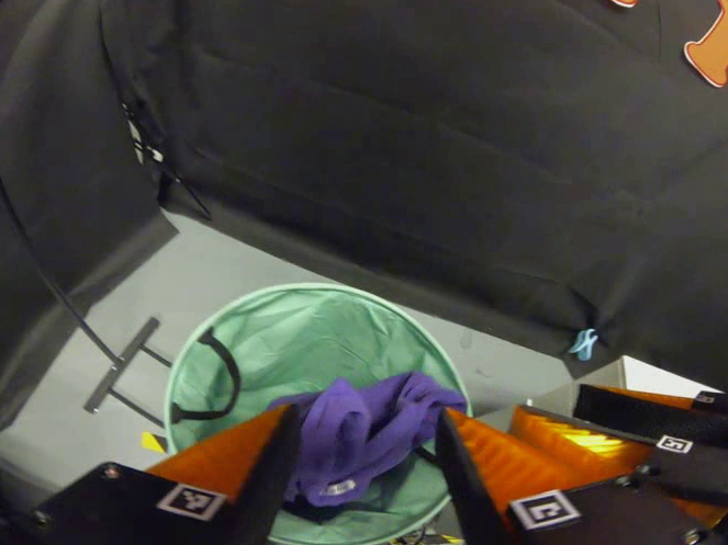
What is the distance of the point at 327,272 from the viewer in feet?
2.863

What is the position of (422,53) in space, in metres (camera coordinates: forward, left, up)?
(0.469, -0.092, 0.412)

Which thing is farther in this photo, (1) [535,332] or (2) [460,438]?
(1) [535,332]

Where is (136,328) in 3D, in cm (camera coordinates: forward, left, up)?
(61.8, 47.8, -13.4)

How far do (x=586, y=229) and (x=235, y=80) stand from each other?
84.2cm

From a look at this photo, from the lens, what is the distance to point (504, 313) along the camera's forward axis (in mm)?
976

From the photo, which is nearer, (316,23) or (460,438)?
(460,438)

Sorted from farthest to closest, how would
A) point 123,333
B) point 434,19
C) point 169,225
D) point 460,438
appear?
point 169,225 → point 123,333 → point 434,19 → point 460,438

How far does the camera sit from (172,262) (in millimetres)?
740

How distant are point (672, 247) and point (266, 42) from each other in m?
1.000

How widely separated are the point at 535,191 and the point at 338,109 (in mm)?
438

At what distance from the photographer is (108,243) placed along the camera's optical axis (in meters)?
0.639

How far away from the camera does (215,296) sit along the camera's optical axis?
72.6 centimetres

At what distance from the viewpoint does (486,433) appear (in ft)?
0.405

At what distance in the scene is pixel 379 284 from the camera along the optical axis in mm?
927

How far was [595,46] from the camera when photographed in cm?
37.1

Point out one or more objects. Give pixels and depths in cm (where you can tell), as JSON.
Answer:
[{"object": "grey floor", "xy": [116, 305], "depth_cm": 62.8}, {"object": "round mint-green mesh laundry hamper", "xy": [292, 327]}]

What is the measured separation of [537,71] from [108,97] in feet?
2.755
